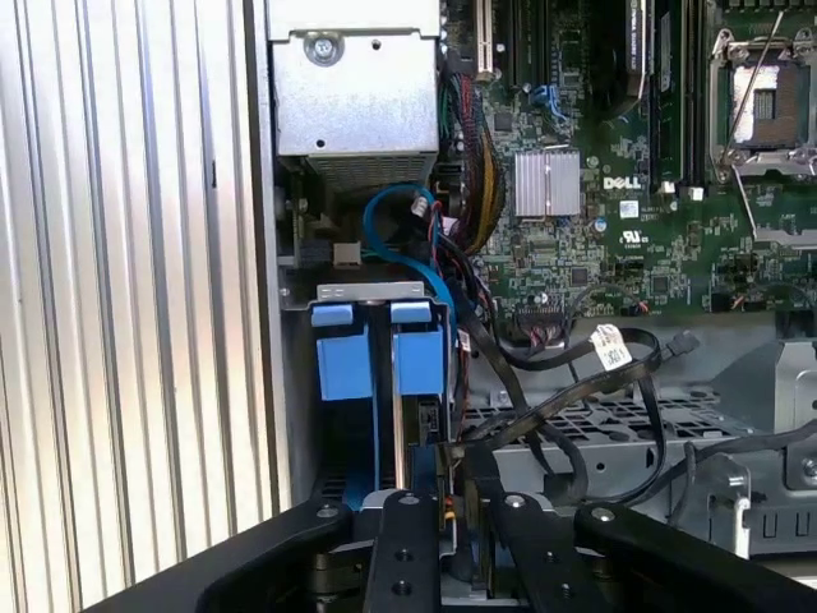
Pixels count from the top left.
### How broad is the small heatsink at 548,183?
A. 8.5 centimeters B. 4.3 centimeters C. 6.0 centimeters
B

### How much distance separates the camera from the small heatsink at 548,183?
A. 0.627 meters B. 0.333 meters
B

